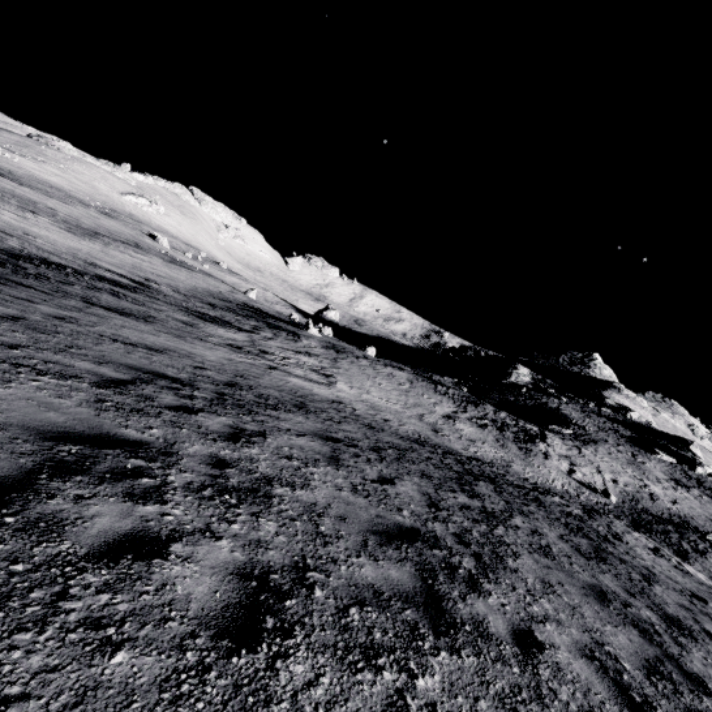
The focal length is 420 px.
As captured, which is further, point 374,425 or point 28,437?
point 374,425

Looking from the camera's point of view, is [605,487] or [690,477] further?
[690,477]

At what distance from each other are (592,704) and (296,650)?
3015mm

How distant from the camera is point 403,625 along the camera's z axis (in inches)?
154

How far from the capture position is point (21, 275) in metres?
12.2

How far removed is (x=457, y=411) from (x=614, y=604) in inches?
794

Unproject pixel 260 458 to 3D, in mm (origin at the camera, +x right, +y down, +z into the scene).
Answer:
(-1481, 1572, 6558)

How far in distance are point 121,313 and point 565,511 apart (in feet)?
54.0

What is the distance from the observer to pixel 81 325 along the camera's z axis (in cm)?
979

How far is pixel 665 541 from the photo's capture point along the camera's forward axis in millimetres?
19781

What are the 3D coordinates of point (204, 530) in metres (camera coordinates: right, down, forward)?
(-1.40, 1.60, 3.96)

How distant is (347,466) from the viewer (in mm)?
8318

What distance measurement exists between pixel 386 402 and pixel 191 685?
20.4 metres

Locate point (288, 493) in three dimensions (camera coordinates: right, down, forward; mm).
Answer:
(-900, 1835, 5712)

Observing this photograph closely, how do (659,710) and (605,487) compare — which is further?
(605,487)

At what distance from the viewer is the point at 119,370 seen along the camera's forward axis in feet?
25.4

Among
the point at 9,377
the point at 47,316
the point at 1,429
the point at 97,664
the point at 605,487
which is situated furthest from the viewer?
the point at 605,487

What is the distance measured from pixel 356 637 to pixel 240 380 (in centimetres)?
945

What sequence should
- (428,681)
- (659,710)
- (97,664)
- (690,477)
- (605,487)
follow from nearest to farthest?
(97,664) → (428,681) → (659,710) → (605,487) → (690,477)

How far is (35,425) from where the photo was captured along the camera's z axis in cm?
445

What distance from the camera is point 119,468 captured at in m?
4.35

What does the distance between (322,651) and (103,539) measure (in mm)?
1827

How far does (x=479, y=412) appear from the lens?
2936 cm
